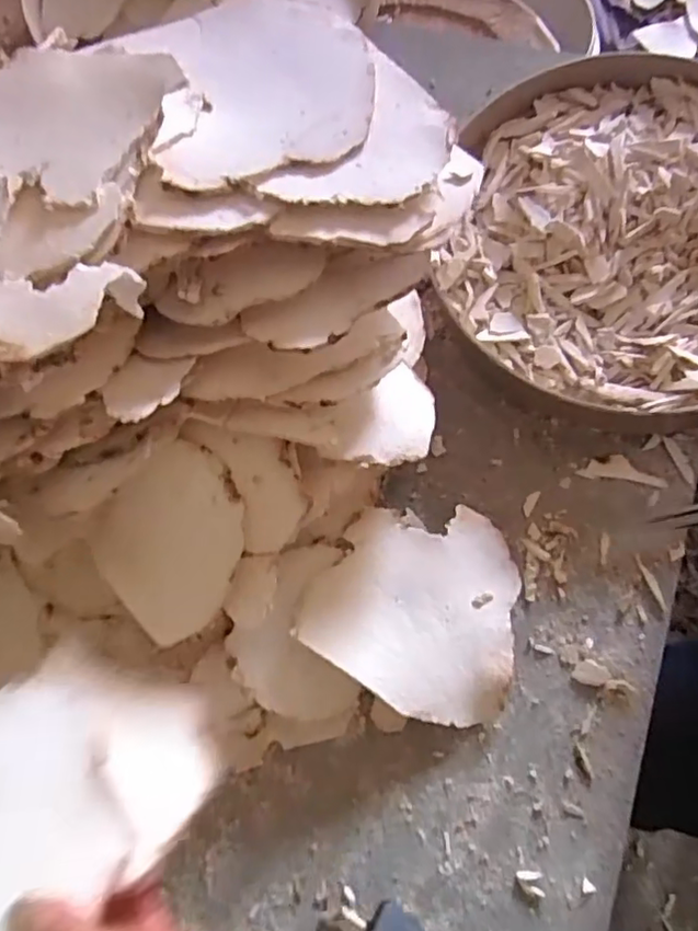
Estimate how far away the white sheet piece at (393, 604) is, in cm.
41.7
